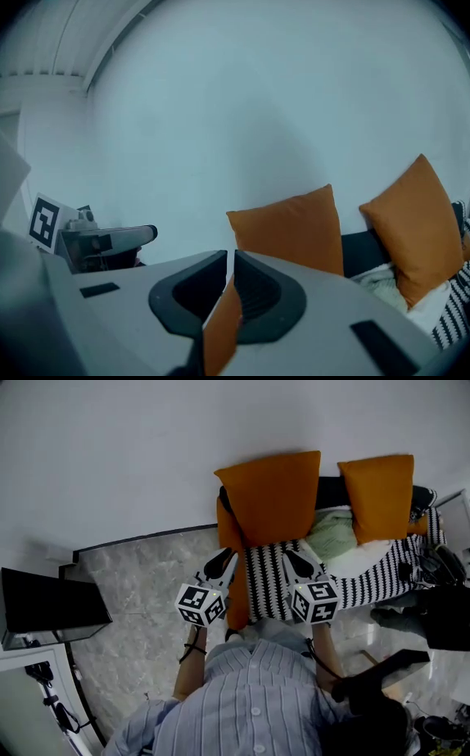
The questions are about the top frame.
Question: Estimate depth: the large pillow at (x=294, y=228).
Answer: 14.1 inches

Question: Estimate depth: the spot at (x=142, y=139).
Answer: 26.7 inches

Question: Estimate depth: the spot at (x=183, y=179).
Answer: 24.7 inches

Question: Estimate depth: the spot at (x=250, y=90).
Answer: 16.2 inches

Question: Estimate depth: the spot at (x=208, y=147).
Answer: 21.1 inches

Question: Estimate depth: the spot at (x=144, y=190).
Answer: 30.3 inches

